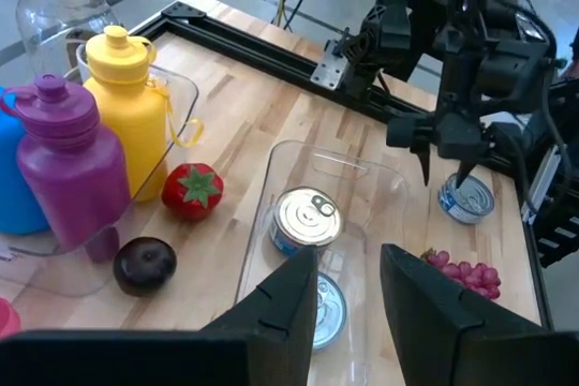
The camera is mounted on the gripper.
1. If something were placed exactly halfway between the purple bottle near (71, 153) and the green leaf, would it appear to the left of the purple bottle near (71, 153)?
no
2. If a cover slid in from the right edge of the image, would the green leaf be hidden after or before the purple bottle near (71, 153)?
before
